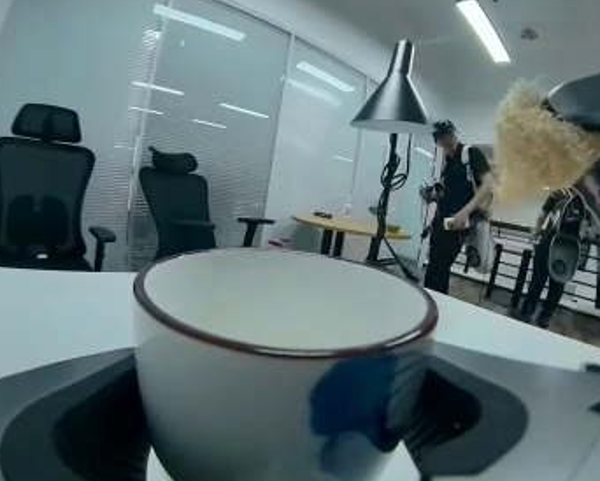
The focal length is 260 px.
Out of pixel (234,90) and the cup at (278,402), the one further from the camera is pixel (234,90).
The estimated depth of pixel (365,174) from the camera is 3.01 m.
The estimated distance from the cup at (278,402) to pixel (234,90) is 2.22 m.
